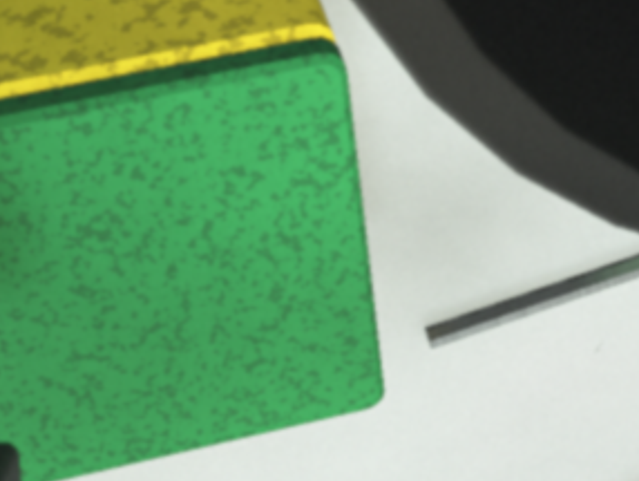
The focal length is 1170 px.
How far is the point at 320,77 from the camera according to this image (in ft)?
0.45

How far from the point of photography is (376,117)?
7.25 inches

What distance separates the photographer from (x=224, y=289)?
0.16m

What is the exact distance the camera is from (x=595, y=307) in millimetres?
222

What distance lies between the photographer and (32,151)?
5.42 inches

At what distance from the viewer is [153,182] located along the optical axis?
144 millimetres

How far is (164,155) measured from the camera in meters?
0.14

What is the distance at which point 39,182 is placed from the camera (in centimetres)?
14.1
